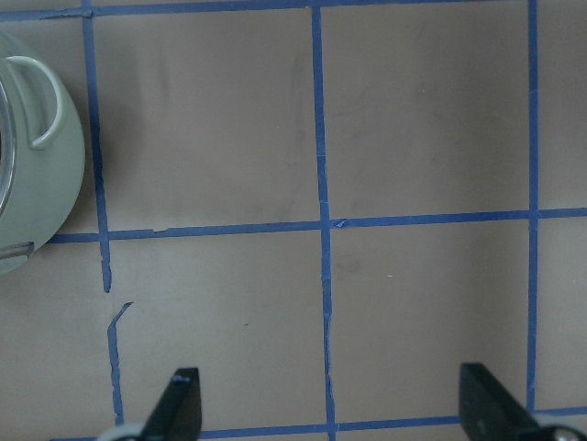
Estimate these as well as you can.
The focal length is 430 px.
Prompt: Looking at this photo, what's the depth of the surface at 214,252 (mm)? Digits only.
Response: 478

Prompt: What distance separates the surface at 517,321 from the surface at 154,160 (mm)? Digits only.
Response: 453

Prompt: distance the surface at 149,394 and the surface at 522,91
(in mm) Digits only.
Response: 542

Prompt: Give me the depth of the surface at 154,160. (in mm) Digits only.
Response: 465

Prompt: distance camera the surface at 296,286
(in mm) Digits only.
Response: 484

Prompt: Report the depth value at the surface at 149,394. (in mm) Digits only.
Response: 493

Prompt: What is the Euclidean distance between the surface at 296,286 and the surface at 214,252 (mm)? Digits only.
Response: 101

